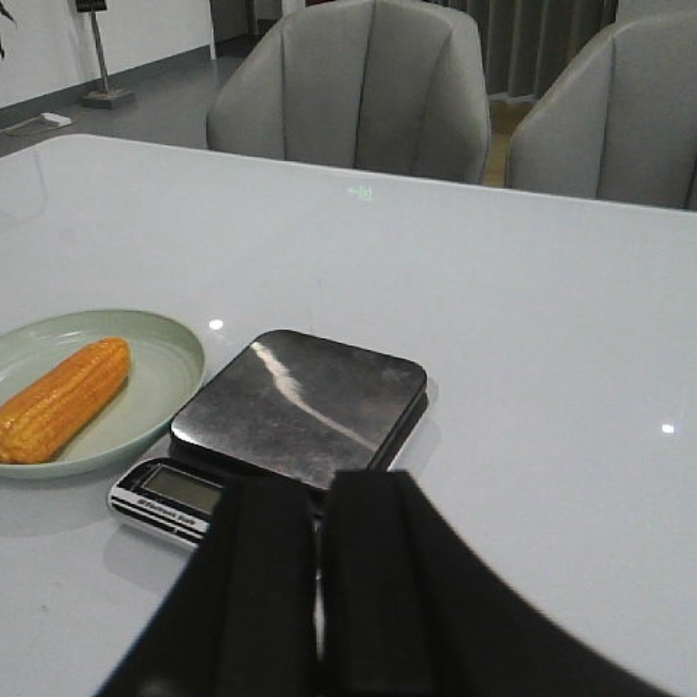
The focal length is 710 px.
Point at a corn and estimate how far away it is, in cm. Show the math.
Pixel: (32, 427)
Opposite edges: (38, 380), (83, 425)
Apparent size = sqrt((83 - 38)^2 + (425 - 380)^2) = 64 px
Physical size ≈ 4.4 cm
Depth = focal length * physical size / apparent size = 710 * 4.4 / 64 = 48.8 cm
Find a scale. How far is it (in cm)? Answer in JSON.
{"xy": [307, 407], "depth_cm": 46.9}
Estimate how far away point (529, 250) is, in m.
0.737
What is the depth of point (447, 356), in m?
0.578
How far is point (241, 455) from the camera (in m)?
0.434
